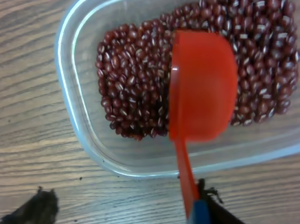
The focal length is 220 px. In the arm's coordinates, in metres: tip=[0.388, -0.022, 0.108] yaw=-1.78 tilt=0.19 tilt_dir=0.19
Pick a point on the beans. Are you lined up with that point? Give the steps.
Beans: pixel (128, 82)
Where the gripper would land: (131, 162)
Offset right in the image ≈ -0.005 m
Offset up in the image ≈ 0.044 m
Image right, in the arm's axes = (cos(yaw), sin(yaw)) = (cos(-1.78), sin(-1.78)) = (-0.208, -0.978)
Image up, in the arm's axes = (-sin(yaw), cos(yaw)) = (0.978, -0.208)
Move = offset right × image right + offset up × image up = -0.005 × (-0.208, -0.978) + 0.044 × (0.978, -0.208) = (0.044, -0.004) m
Goal = tip + move = (0.388, -0.022) + (0.044, -0.004) = (0.432, -0.026) m
Length of the move = √(0.044² + (-0.004)²) = 0.044 m
Lined up (within 0.02 m)? 0.044 ≥ 0.02, so no
